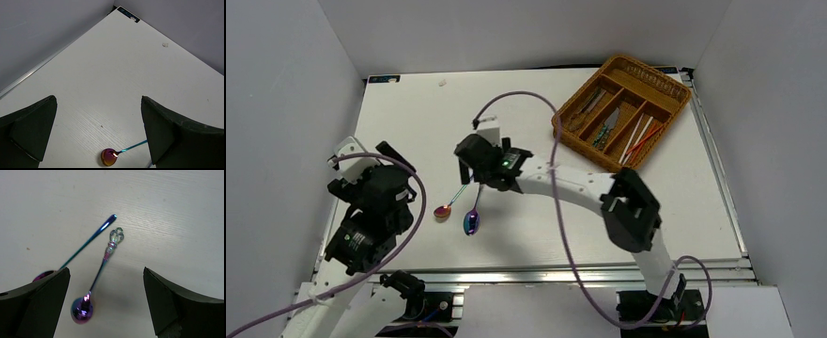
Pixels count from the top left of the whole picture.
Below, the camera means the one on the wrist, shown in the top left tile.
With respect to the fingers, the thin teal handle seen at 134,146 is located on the right.
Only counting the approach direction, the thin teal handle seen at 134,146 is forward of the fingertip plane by 44 mm.
